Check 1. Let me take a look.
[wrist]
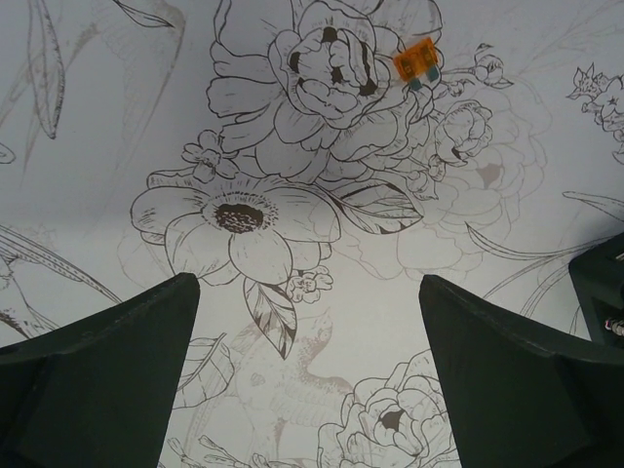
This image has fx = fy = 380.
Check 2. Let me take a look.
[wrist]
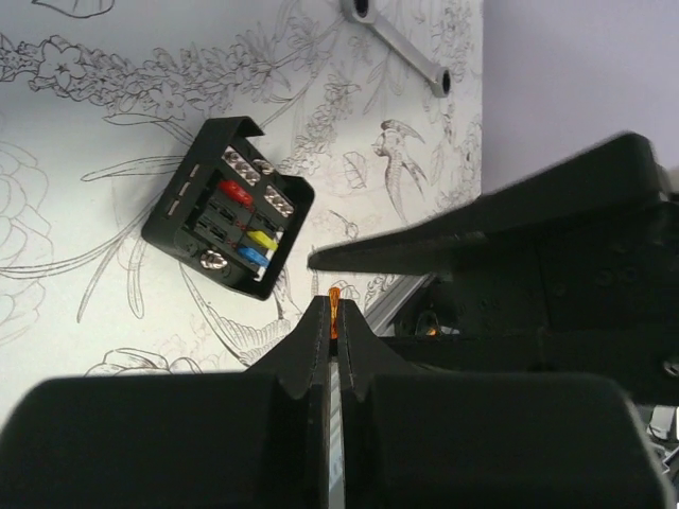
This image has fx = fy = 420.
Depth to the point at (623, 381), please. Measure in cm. 12.1cm
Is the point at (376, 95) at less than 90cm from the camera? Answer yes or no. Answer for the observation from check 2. yes
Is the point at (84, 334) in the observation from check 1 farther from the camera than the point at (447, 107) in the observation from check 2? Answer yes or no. no
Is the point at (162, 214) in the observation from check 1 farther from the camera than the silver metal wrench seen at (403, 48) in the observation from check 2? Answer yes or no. no
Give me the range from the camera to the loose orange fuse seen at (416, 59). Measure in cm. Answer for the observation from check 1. 17.4cm
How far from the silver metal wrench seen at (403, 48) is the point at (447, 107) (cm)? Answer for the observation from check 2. 15.0cm
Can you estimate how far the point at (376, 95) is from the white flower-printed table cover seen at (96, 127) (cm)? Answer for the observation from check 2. 27.3cm
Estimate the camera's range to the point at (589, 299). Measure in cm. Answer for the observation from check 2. 14.6cm
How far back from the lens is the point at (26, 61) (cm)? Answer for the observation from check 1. 15.8cm
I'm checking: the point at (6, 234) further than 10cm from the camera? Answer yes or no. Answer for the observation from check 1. yes
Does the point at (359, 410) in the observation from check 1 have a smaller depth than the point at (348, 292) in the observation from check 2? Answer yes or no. yes
